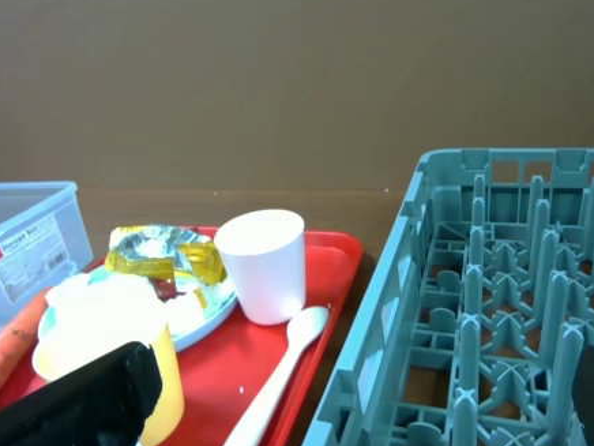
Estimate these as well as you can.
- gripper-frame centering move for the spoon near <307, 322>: 48 mm to the left, then 176 mm down.
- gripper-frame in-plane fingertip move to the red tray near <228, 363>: 108 mm to the left, then 191 mm down.
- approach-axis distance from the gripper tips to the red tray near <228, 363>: 194 mm.
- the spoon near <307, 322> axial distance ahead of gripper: 226 mm.
